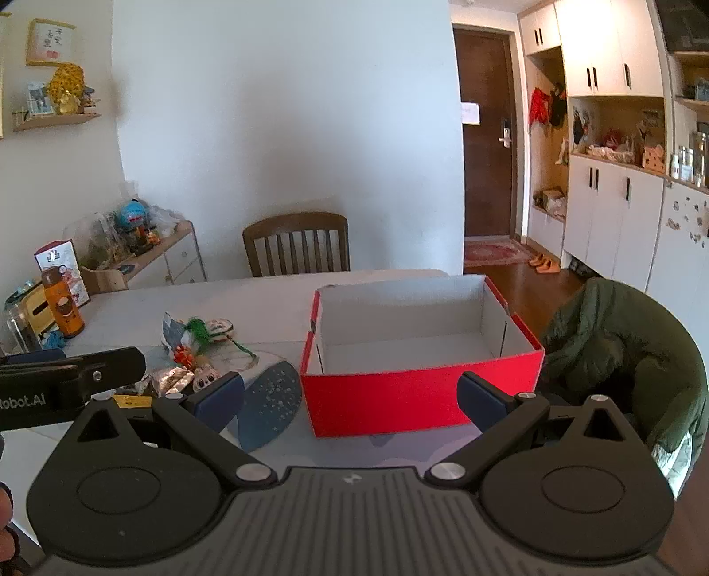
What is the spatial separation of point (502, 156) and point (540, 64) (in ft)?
3.42

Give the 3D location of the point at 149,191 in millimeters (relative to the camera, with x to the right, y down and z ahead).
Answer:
(-994, -517, 1361)

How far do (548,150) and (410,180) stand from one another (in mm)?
2093

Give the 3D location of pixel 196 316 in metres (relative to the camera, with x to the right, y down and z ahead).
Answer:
(-0.354, 0.046, 0.705)

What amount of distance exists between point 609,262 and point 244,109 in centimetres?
233.7

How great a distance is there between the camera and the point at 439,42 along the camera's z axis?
1084 mm

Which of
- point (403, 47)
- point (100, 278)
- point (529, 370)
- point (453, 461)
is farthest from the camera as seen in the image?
point (403, 47)

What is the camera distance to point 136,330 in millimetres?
667

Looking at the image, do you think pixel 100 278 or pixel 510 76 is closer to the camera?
pixel 100 278

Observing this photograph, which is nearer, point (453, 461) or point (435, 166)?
point (453, 461)

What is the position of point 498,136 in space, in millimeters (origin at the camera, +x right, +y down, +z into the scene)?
(1382, -1500, 2639)

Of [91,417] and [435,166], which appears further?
[435,166]

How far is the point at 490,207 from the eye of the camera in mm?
2960

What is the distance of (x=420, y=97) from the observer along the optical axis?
1208 millimetres

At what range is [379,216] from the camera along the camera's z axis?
4.791ft

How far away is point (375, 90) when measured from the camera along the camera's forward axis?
3.931 ft

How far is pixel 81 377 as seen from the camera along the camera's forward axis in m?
0.10

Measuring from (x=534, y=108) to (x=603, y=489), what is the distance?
10.701ft

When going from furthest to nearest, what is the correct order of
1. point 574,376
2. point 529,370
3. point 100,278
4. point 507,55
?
point 507,55 > point 100,278 > point 574,376 > point 529,370

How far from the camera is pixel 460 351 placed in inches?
20.13

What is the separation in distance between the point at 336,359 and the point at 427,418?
0.663 ft

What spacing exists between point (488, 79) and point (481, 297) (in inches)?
115.12

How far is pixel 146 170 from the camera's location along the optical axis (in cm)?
131.3
